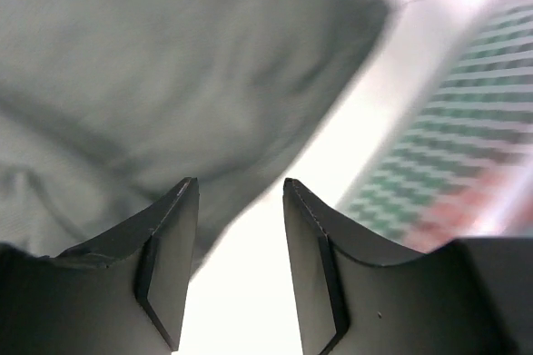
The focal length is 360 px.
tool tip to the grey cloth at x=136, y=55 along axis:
0.06 meters
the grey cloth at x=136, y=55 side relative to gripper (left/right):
Left
